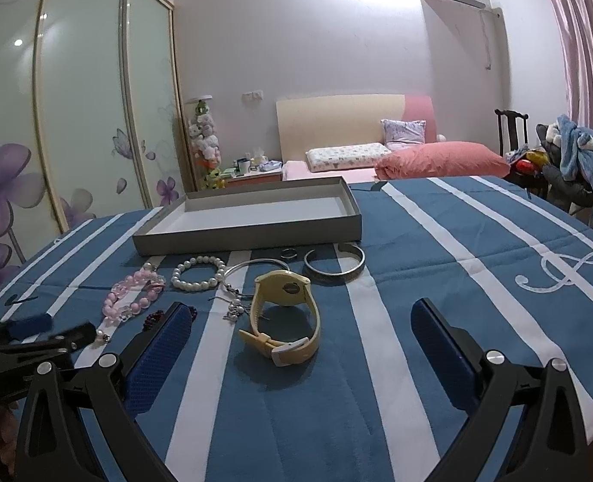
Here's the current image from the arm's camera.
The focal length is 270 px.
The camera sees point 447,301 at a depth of 20.4 cm.
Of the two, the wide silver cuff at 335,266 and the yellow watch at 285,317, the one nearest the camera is the yellow watch.
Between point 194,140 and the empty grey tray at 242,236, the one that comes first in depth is the empty grey tray at 242,236.
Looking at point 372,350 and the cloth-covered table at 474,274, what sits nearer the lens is point 372,350.
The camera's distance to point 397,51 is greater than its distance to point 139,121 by 45.6 cm.
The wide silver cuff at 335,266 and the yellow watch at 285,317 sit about 8.9 cm from each other.
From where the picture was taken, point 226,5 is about 165.0 cm away.
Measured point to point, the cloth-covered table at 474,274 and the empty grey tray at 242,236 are 27.1 cm apart.
